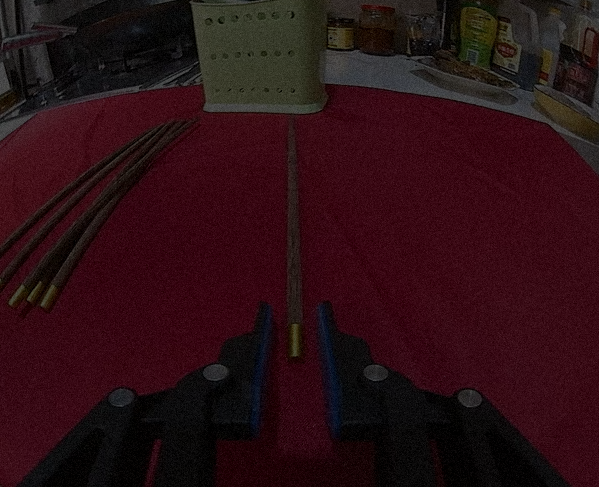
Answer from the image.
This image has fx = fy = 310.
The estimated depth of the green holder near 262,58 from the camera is 275 mm.
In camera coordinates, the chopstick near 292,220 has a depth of 182 mm.
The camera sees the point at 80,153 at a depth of 275 mm.
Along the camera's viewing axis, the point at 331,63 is 540 mm out.
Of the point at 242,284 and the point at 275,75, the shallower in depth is the point at 242,284.
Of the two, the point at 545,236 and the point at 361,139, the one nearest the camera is the point at 545,236.
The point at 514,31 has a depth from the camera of 482 mm.
